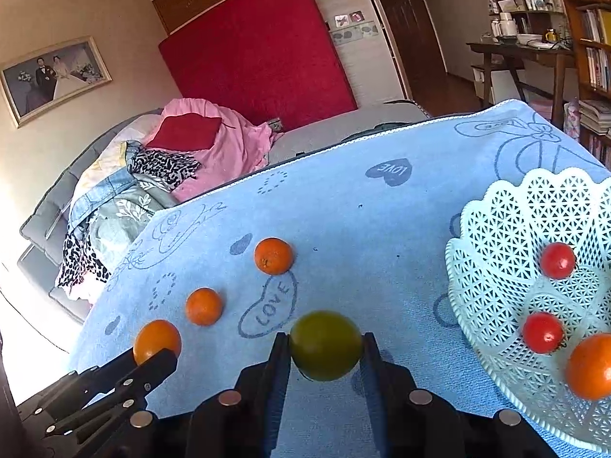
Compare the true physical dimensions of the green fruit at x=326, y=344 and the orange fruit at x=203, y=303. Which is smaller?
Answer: green fruit
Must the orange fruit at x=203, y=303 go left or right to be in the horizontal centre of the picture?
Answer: right
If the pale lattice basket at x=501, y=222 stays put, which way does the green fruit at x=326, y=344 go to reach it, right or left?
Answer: right
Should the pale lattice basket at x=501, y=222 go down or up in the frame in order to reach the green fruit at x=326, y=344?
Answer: down
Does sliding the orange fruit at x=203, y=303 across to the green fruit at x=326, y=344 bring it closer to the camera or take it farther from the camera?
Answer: closer
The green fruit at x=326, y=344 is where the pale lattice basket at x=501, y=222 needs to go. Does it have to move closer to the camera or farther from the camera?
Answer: closer
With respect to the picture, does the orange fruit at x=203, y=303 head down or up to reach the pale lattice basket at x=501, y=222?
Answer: up
